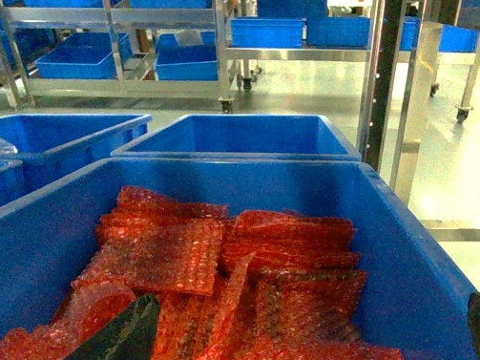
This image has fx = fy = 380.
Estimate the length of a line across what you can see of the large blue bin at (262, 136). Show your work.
Physical span ≈ 34.9 cm
Endpoints: (143, 135), (346, 138)
Apparent span = sqrt((346 - 143)^2 + (138 - 135)^2) = 203 px
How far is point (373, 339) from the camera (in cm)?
35.0
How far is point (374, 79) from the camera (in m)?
0.719
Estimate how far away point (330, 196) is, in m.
0.512
